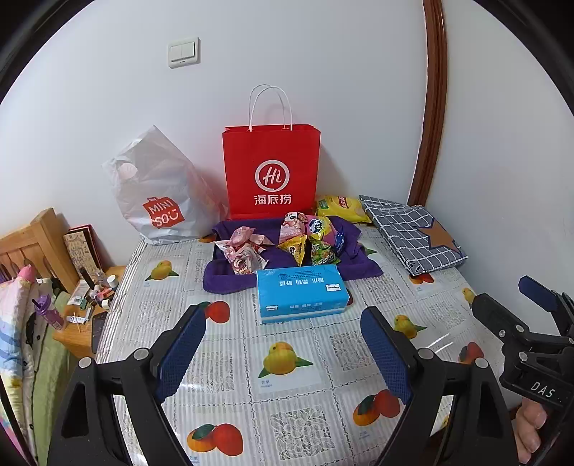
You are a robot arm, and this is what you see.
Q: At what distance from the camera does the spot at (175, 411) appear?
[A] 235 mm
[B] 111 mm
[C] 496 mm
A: A
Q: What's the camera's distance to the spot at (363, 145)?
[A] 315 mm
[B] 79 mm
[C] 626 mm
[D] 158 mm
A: C
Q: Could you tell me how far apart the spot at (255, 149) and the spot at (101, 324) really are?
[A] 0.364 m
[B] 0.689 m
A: B
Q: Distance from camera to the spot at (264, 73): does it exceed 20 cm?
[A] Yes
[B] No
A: A
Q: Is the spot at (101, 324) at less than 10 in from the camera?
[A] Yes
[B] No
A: B
